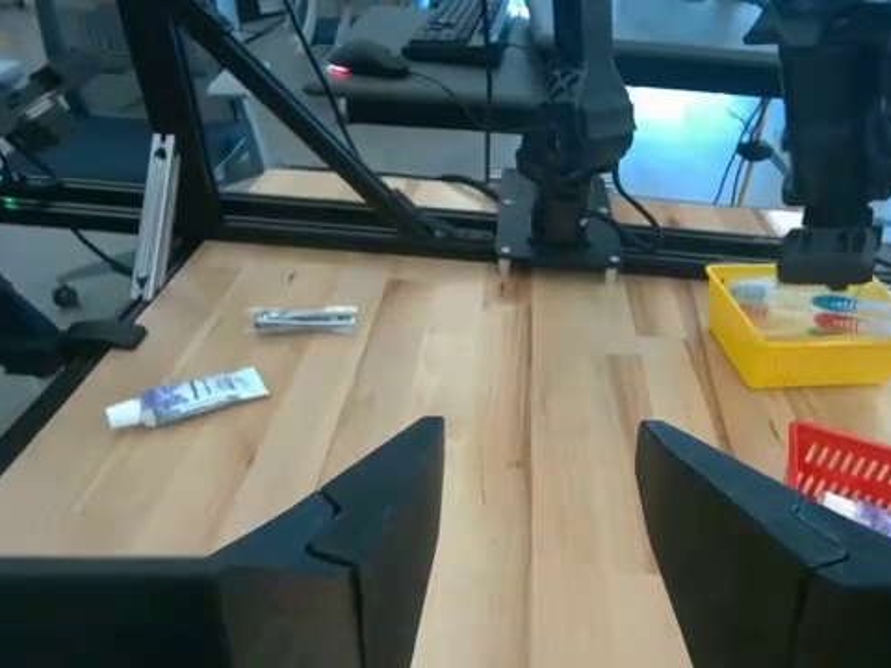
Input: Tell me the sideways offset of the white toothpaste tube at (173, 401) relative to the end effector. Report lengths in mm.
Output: Approximately 231mm to the left.
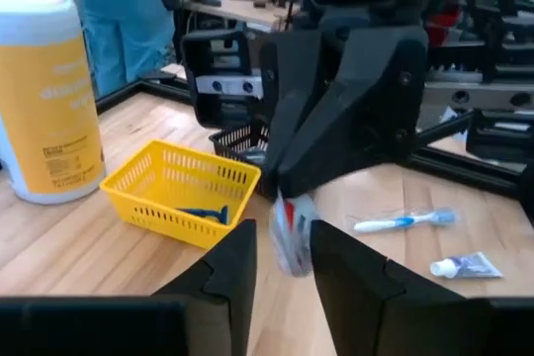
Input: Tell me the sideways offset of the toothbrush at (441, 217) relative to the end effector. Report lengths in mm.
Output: Approximately 247mm to the right.
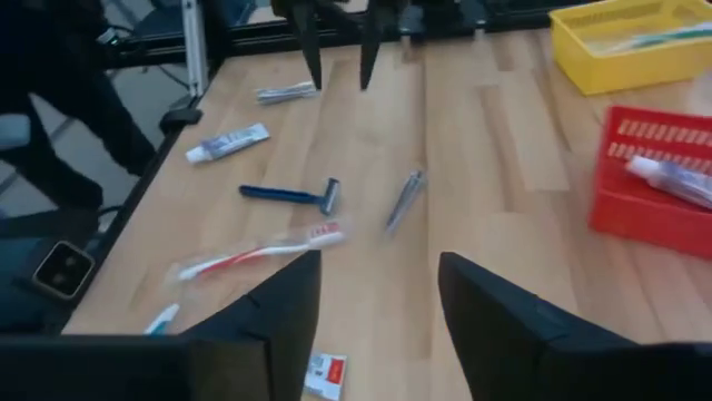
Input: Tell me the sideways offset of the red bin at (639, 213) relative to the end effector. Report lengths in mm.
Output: Approximately 205mm to the right.
